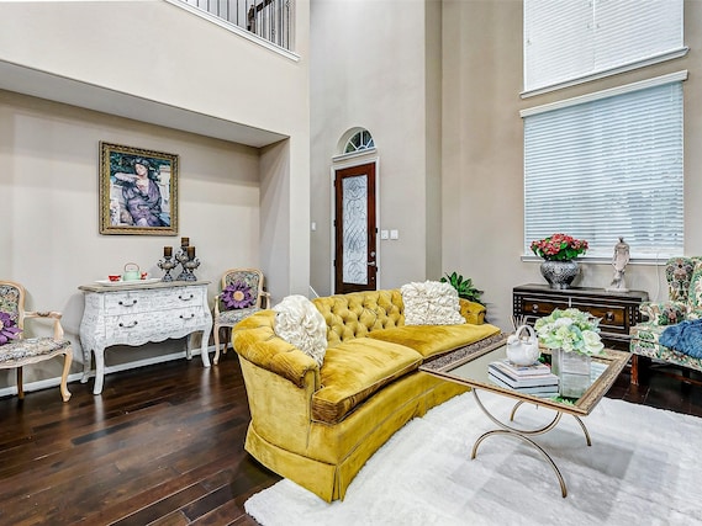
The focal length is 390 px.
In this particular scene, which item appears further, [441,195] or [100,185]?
[441,195]

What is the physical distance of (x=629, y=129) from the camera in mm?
3905

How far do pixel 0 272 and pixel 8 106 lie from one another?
4.51 feet

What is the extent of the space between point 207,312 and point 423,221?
286 centimetres

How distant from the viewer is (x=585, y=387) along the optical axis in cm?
187

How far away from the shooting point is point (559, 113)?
14.4 feet

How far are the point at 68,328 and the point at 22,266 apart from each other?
0.65m

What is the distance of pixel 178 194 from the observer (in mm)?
4301

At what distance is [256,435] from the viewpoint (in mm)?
2209

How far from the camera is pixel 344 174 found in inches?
245

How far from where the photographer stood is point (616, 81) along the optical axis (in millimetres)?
3991

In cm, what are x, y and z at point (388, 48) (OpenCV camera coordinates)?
(54, -310, 560)

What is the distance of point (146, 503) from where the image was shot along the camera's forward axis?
1.89 metres

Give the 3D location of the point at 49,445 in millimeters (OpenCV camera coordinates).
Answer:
(-1846, 1123, 2464)

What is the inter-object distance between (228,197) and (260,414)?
3.19 m

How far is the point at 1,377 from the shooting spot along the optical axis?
3.28 metres

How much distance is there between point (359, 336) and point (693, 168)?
3509 mm

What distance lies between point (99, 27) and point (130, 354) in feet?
9.57

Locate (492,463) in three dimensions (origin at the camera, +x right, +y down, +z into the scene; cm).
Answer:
(78, 110, 209)

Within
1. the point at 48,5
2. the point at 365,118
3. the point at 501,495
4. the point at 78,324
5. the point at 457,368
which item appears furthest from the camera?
the point at 365,118

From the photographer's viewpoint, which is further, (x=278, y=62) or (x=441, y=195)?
(x=441, y=195)

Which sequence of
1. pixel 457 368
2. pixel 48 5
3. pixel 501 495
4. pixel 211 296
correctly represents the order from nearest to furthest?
pixel 501 495
pixel 457 368
pixel 48 5
pixel 211 296

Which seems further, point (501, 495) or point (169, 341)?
point (169, 341)
